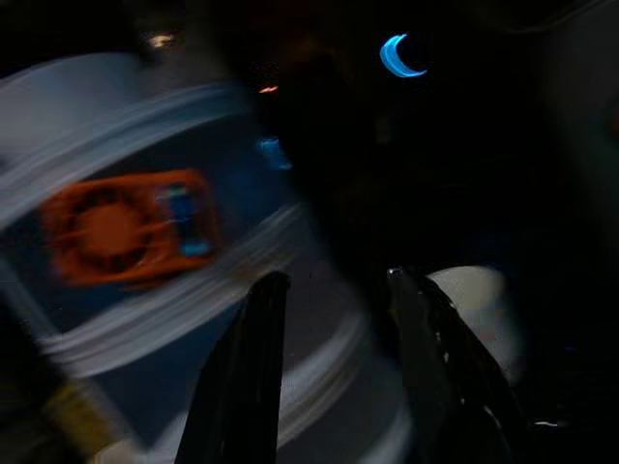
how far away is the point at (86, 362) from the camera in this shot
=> about 26.4 cm
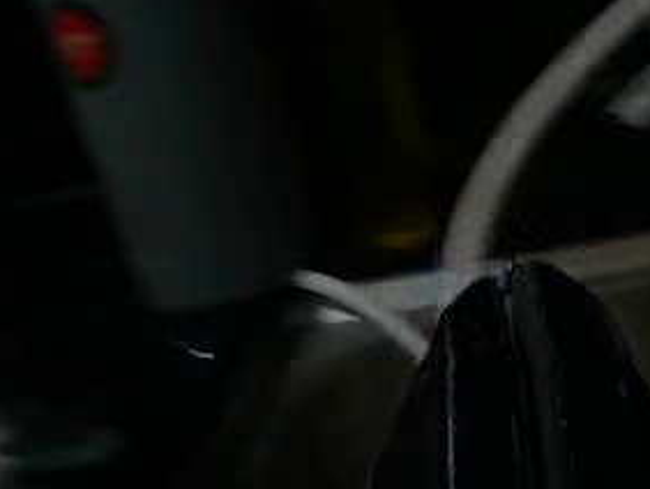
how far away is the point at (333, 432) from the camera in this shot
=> about 50.9 cm
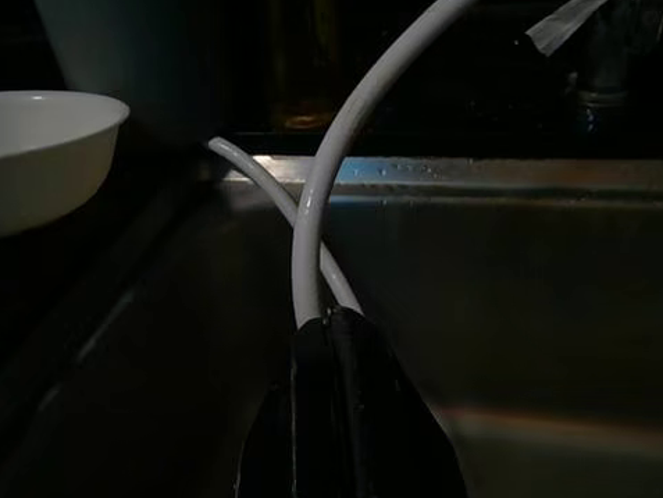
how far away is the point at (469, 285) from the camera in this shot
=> about 38.2 cm
